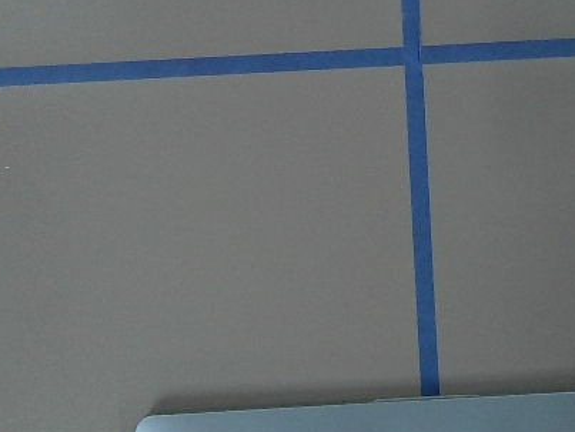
Q1. Give me the range from the camera to the spot at pixel (166,431). (in cm)
A1. 35cm

Q2. From this vantage point, how far off is the spot at pixel (63,348)? (in cm)
A2. 36cm

Q3. Please compute the straight-line distance between the spot at pixel (63,348) and the spot at pixel (166,431). (in cm)
A3. 7cm

Q4. Tell me if the spot at pixel (350,17) is nearer to the camera than 70cm. True or false?
A4. true

Q5. distance between the spot at pixel (350,17) and the spot at pixel (554,424)? (in cm)
A5. 24cm

Q6. Estimate the distance between the camera and the spot at pixel (554,424). (in cm)
A6. 34cm

Q7. Say the depth of the spot at pixel (133,253). (in cm)
A7. 36cm

